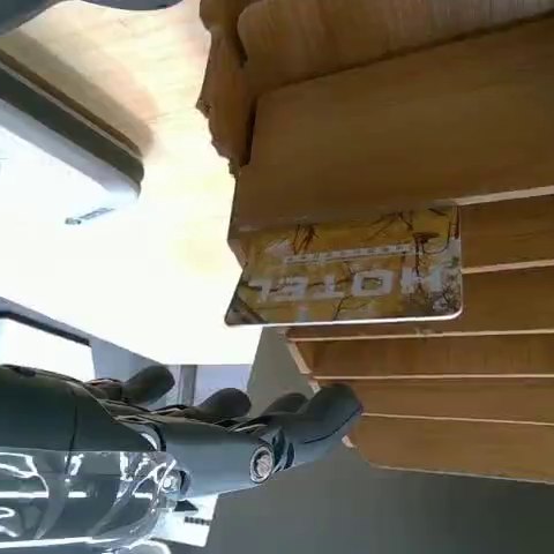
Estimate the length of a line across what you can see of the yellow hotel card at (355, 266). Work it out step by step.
Physical size: about 5.3 cm
Edge pixels: (243, 272), (459, 261)
Size in the image = sqrt((459 - 243)^2 + (272 - 261)^2) = 216 px
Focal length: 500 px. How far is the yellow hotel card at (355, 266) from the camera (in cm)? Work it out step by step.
Depth = focal length * physical size / size in the image = 500 * 5.3 / 216 = 12.3 cm
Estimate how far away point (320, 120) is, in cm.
14.9
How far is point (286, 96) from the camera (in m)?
0.159
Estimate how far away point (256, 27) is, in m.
0.148
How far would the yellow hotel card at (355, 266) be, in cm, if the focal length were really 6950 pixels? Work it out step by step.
Depth = focal length * physical size / size in the image = 6950 * 5.3 / 216 = 170.5 cm
